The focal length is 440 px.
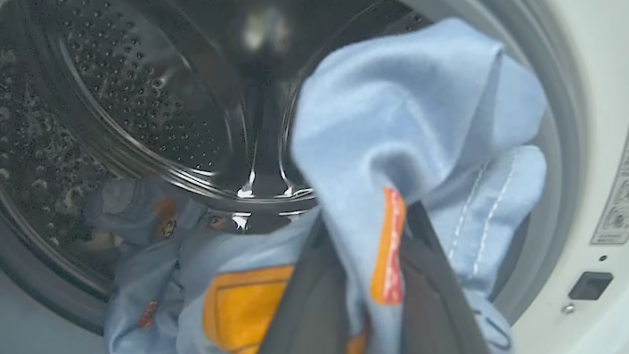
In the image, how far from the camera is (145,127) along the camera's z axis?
21.87 inches

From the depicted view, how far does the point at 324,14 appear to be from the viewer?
48.0cm

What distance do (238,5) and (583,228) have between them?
408mm

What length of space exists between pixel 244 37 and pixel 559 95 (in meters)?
0.40

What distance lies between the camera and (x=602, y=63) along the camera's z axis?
0.16 meters

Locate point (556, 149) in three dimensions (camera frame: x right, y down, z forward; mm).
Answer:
(108, -11, 184)

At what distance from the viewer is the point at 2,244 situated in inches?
11.63

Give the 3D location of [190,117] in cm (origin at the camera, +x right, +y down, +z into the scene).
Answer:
(-15.0, -7.4, 56.8)

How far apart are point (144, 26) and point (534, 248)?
451 millimetres

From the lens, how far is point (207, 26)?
50.1 cm

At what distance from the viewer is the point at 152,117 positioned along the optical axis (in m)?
0.55

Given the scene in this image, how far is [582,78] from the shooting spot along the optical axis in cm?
16.6

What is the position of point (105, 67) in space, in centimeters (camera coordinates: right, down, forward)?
(-22.3, -11.9, 50.4)

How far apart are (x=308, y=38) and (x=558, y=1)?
14.78 inches

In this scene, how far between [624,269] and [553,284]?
1.78 inches

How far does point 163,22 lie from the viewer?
496 millimetres

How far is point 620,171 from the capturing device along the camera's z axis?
0.656 ft

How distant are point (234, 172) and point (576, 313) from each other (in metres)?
0.45
